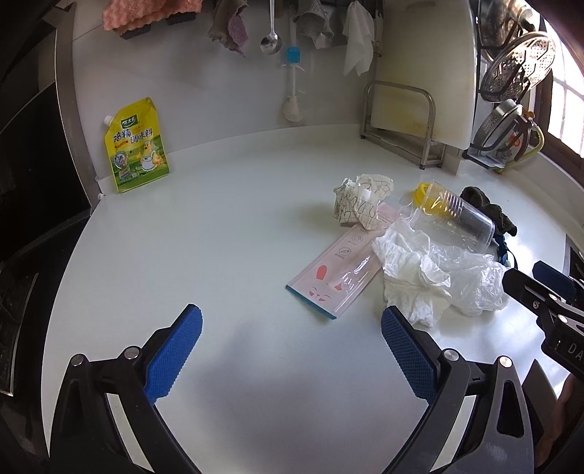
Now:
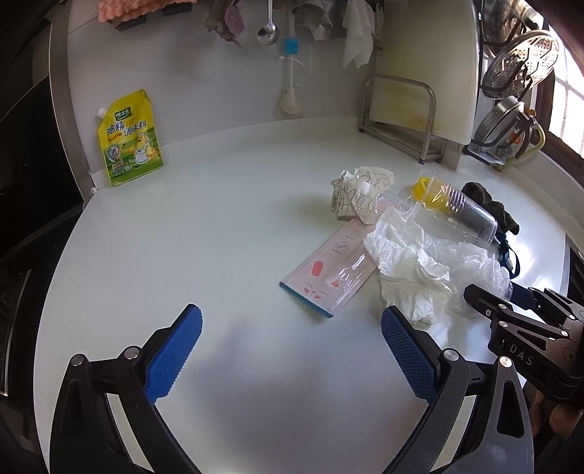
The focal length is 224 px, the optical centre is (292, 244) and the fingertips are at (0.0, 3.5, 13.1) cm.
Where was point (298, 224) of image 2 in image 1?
[301, 230]
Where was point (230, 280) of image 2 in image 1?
[235, 284]
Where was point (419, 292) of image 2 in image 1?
[420, 295]
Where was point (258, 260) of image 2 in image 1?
[264, 265]
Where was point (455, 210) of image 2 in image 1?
[453, 215]
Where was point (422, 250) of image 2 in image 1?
[426, 256]
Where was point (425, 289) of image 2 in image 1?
[426, 293]
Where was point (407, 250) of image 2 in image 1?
[412, 255]
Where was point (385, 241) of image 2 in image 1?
[392, 245]
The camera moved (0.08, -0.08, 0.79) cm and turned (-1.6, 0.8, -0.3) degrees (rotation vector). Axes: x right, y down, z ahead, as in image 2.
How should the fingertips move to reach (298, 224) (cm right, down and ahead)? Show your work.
Same point in image 1: (301, 230)
Lens distortion: small
Without the rotation = (301, 230) rotated by (1.6, -0.8, 0.3) degrees = (298, 224)
Shift in x = 298 - 298 = 0 px, too small to triangulate
Depth ~ 23.7 cm
Right of the camera = (x - centre x) * depth / focal length = (298 - 292) * 23.7 / 224 = 0.6 cm
Down from the camera = (y - centre y) * depth / focal length = (224 - 244) * 23.7 / 224 = -2.1 cm
Offset = (right, down, depth) - fingertips = (0.6, -2.1, 23.7) - (0.0, 3.5, 13.1) = (0.6, -5.6, 10.6) cm
Is that point where the fingertips would close? no
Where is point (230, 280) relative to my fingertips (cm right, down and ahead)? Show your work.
Same point in image 1: (235, 284)
Lens distortion: small
Without the rotation = (235, 284) rotated by (1.6, -0.8, 0.3) degrees = (232, 277)
Shift in y = 277 - 280 = -3 px, too small to triangulate
Depth ~ 18.2 cm
Right of the camera ~ -5.2 cm
Down from the camera ~ 3.1 cm
Offset = (right, down, depth) - fingertips = (-5.2, 3.1, 18.2) - (0.0, 3.5, 13.1) = (-5.2, -0.4, 5.1) cm
Is that point where the fingertips would close? no
